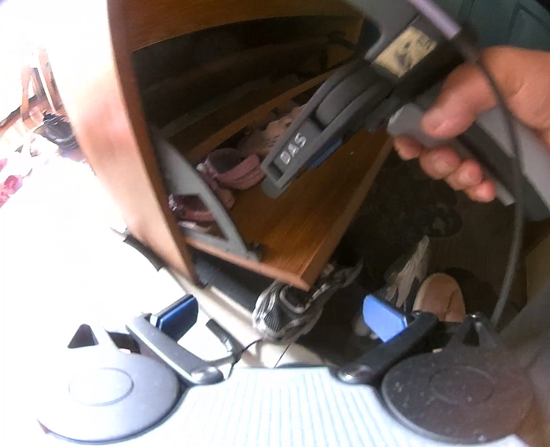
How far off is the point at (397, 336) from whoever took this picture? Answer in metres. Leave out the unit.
0.076

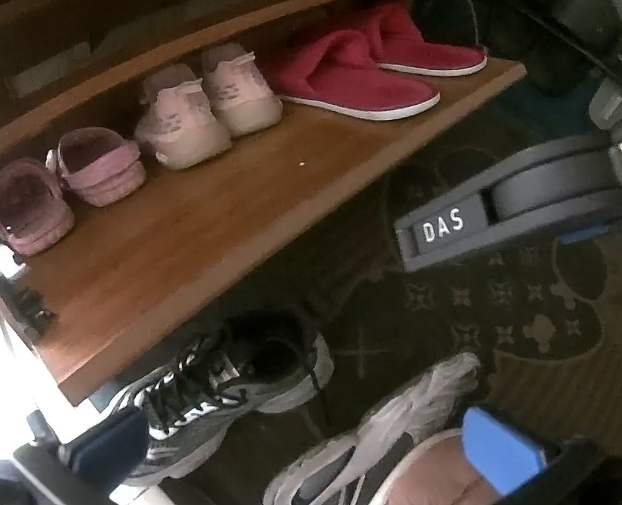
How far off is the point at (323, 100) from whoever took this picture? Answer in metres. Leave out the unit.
0.456

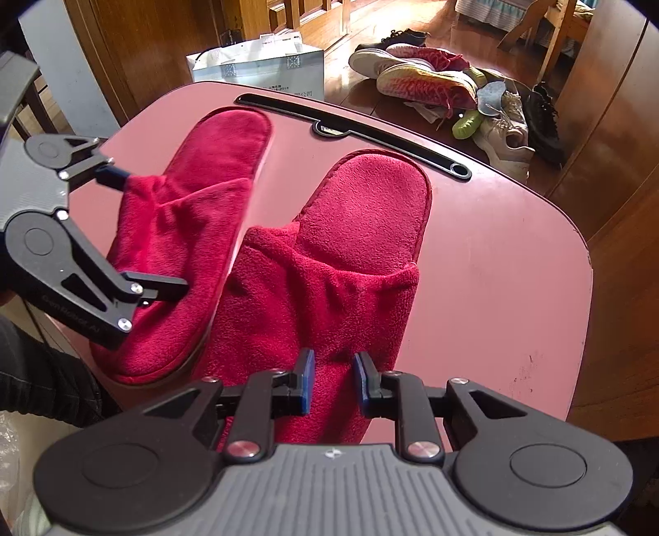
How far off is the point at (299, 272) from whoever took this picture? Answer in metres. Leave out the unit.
0.163

